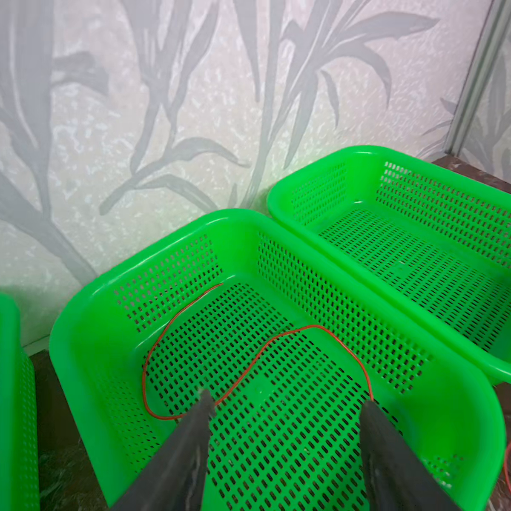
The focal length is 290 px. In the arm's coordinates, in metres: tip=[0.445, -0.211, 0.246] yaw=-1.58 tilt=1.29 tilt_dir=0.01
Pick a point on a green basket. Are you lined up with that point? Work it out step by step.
Green basket: pixel (284, 456)
Where the gripper would land if lowered vertically: below the picture
Error right in the picture: about -0.010 m
Error up in the picture: about 0.047 m
Picture right, in the arm's axes = (cos(yaw), sin(yaw)) = (cos(-1.58), sin(-1.58)) = (-0.009, -1.000)
Picture up, in the arm's axes = (-sin(yaw), cos(yaw)) = (1.000, -0.009)
Move = error right * picture right + error up * picture up = -0.010 * (-0.009, -1.000) + 0.047 * (1.000, -0.009) = (0.047, 0.010) m
Target = tip + move = (0.445, -0.211) + (0.047, 0.010) = (0.492, -0.201) m
Distance to move = sqrt(0.047^2 + 0.010^2) = 0.048 m
Lined up (within 0.02 m)? 0.048 >= 0.02, so no
